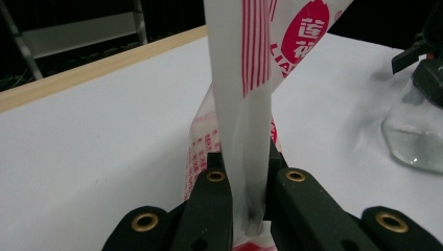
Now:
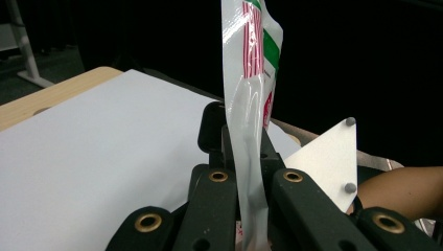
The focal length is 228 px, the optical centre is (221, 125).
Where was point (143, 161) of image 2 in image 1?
[304, 86]
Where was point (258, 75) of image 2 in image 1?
moved
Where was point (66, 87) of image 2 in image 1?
[200, 31]
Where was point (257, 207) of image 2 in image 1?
moved
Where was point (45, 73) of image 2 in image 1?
hidden
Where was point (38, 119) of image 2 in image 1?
[187, 48]
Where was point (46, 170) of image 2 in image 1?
[208, 84]
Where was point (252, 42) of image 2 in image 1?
moved
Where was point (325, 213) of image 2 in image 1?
on the gripper
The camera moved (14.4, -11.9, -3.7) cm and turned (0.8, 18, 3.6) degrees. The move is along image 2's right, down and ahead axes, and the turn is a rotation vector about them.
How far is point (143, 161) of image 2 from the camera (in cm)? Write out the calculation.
In image 1: (304, 86)
Lens distortion: small
Without the rotation = (304, 86) rotated by (-0.8, -18, -3.6) degrees = (227, 89)
Parallax in x = 227 - 143 = 84 px
Pixels from centre = 227 - 221 = 6 px
Depth = (focal length · move right - pixels from centre · move ahead) / parallax = (228 · 14.4 - 6 · (-3.7)) / 84 = (3283.2 - (-22.2)) / 84 = 3305.4 / 84 = 39.4 cm
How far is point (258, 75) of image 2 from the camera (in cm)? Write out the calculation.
In image 1: it moved, so can't triangulate
Estimated depth ≈ 9.2 cm
